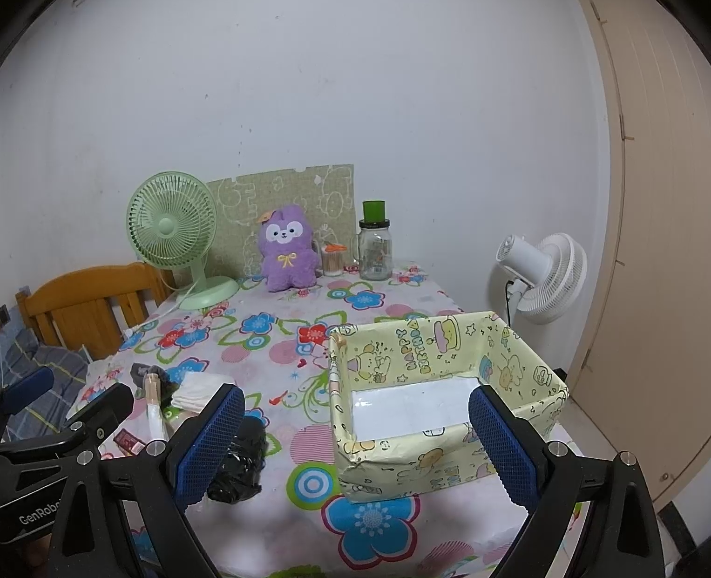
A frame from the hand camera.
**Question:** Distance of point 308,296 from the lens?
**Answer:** About 24.7in

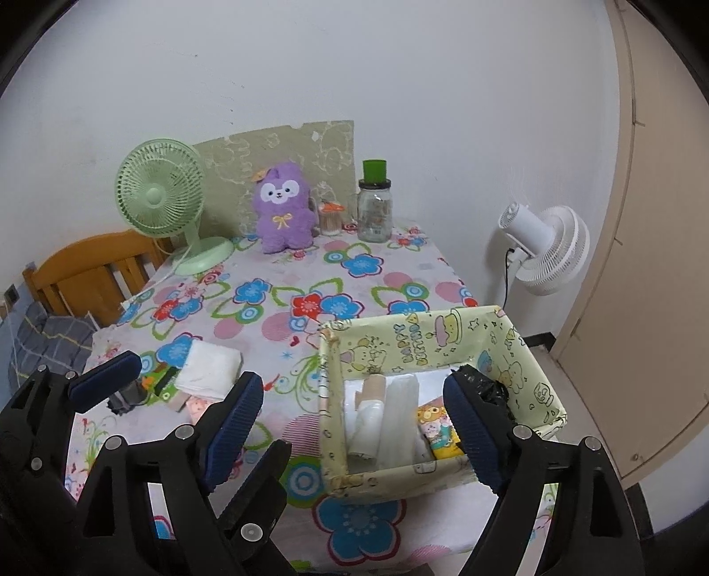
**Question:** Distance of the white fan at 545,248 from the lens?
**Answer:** About 23.9in

